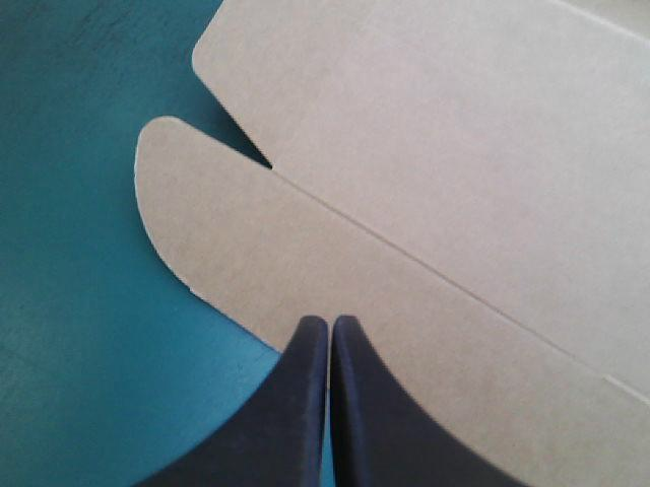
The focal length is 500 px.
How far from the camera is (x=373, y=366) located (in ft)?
0.31

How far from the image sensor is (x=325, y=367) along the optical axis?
96mm

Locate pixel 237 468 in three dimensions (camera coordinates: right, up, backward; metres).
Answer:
(-0.011, -0.031, -0.062)

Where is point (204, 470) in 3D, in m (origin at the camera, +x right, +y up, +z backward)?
(-0.014, -0.031, -0.062)

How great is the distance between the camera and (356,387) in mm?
87

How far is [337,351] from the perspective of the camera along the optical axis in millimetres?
100

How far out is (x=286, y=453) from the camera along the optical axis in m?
0.07

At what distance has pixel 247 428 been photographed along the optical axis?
0.240ft

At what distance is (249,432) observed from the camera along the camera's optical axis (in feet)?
0.24

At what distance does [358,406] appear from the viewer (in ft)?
0.26

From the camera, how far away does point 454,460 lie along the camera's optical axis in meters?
0.07
